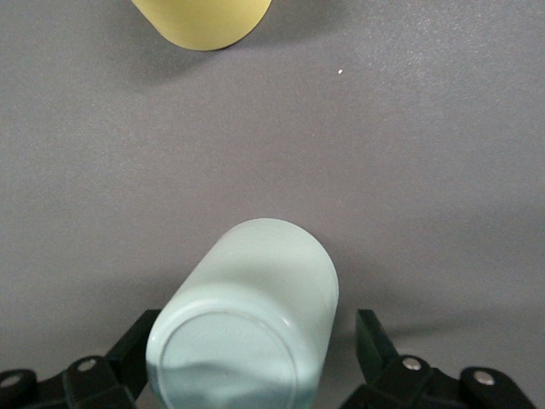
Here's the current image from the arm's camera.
### For this image, determine the depth of pixel (115, 122).
Around 18.6 cm.

### Tell me the distance between the camera and pixel (335, 282).
Estimated at 17.1 cm.

### i need the depth for pixel (326, 38)
The camera is 16.9 cm from pixel (326, 38).

### Guess how far pixel (8, 126) is from the lens.
Around 19.4 cm.

### What distance is pixel (490, 152) from the camera at?
Close to 16.5 cm.

### what is distance of pixel (345, 288) to the camera
The camera is 18.0 cm from pixel (345, 288).

